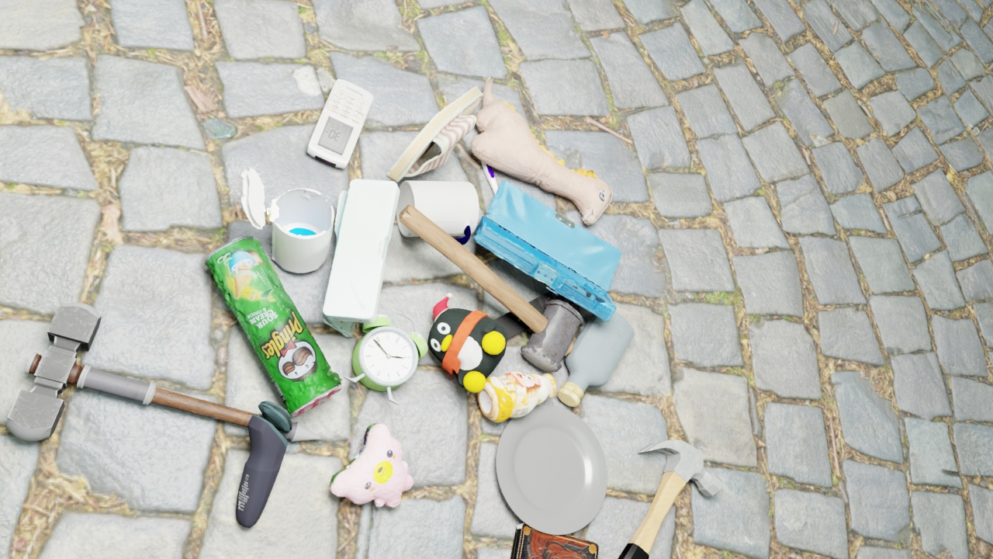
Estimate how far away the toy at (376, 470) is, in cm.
87.9
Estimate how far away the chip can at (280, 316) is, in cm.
87.2
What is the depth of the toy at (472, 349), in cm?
96.5
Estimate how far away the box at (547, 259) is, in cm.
107.4
